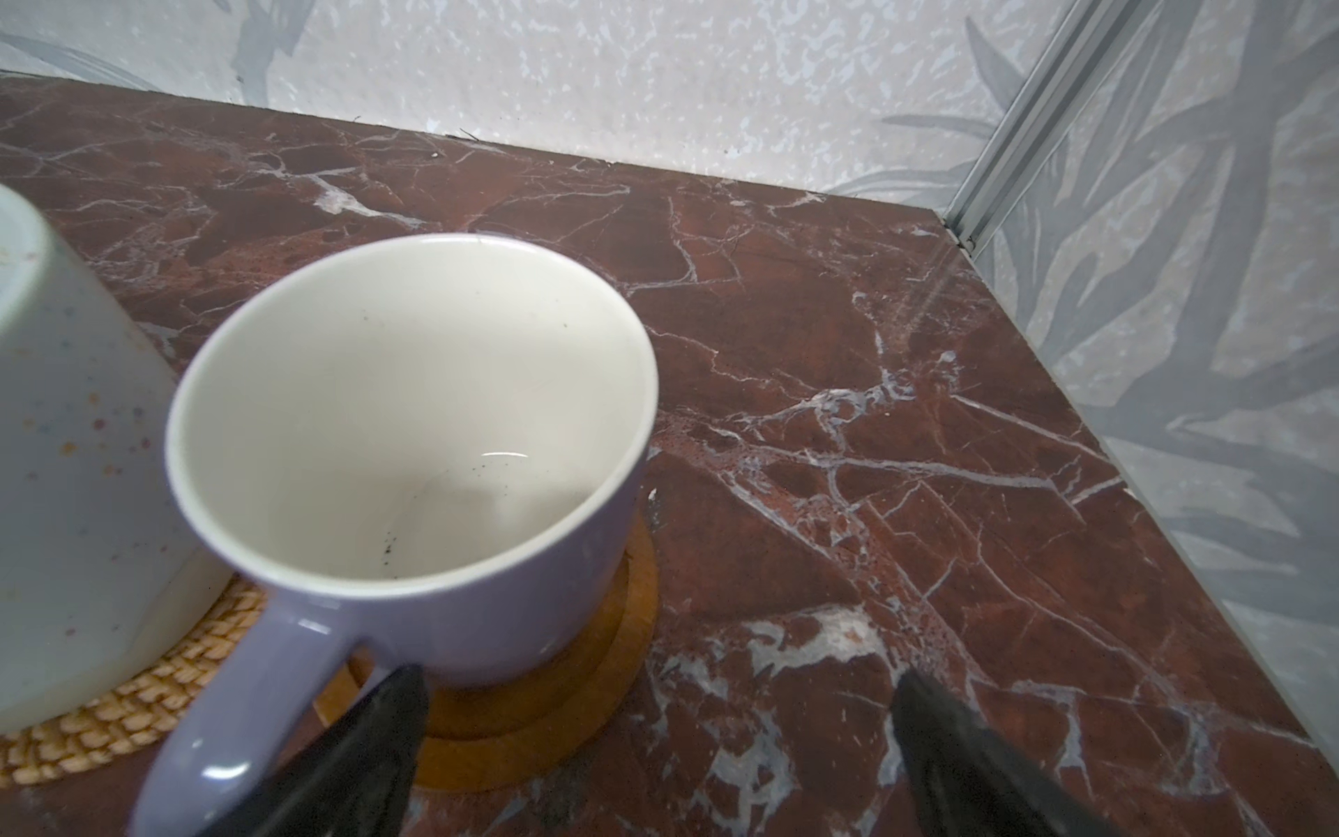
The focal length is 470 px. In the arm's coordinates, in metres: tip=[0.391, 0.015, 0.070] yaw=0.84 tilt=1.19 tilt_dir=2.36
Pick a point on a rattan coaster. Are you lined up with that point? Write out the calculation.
Rattan coaster: at (132, 716)
Where the gripper would land, going straight down: (622, 747)
Error right in the image ≈ -0.133 m
Error up in the image ≈ 0.006 m
Image right, in the arm's axes = (cos(yaw), sin(yaw)) = (cos(0.84), sin(0.84)) = (0.667, 0.745)
Image up, in the arm's axes = (-sin(yaw), cos(yaw)) = (-0.745, 0.667)
Move = error right * image right + error up * image up = -0.133 * (0.667, 0.745) + 0.006 * (-0.745, 0.667) = (-0.093, -0.095) m
New position = tip + move = (0.391, 0.015) + (-0.093, -0.095) = (0.298, -0.080) m
Length of the move = sqrt((-0.093)^2 + (-0.095)^2) = 0.133 m
Lined up (within 0.02 m)? 0.133 >= 0.02, so no
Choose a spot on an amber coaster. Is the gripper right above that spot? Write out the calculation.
Amber coaster: at (504, 730)
Where the gripper would land, going straight down: (622, 747)
Error right in the image ≈ -0.032 m
Error up in the image ≈ 0.002 m
Image right, in the arm's axes = (cos(yaw), sin(yaw)) = (cos(0.84), sin(0.84)) = (0.667, 0.745)
Image up, in the arm's axes = (-sin(yaw), cos(yaw)) = (-0.745, 0.667)
Move = error right * image right + error up * image up = -0.032 * (0.667, 0.745) + 0.002 * (-0.745, 0.667) = (-0.023, -0.023) m
New position = tip + move = (0.391, 0.015) + (-0.023, -0.023) = (0.368, -0.008) m
Length of the move = sqrt((-0.023)^2 + (-0.023)^2) = 0.033 m
Lined up (within 0.02 m)? 0.033 >= 0.02, so no
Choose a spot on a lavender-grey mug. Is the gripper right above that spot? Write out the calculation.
Lavender-grey mug: at (392, 353)
Where the gripper would land, going straight down: (622, 747)
Error right in the image ≈ -0.064 m
Error up in the image ≈ 0.066 m
Image right, in the arm's axes = (cos(yaw), sin(yaw)) = (cos(0.84), sin(0.84)) = (0.667, 0.745)
Image up, in the arm's axes = (-sin(yaw), cos(yaw)) = (-0.745, 0.667)
Move = error right * image right + error up * image up = -0.064 * (0.667, 0.745) + 0.066 * (-0.745, 0.667) = (-0.092, -0.004) m
New position = tip + move = (0.391, 0.015) + (-0.092, -0.004) = (0.299, 0.011) m
Length of the move = sqrt((-0.092)^2 + (-0.004)^2) = 0.092 m
Lined up (within 0.02 m)? 0.092 >= 0.02, so no
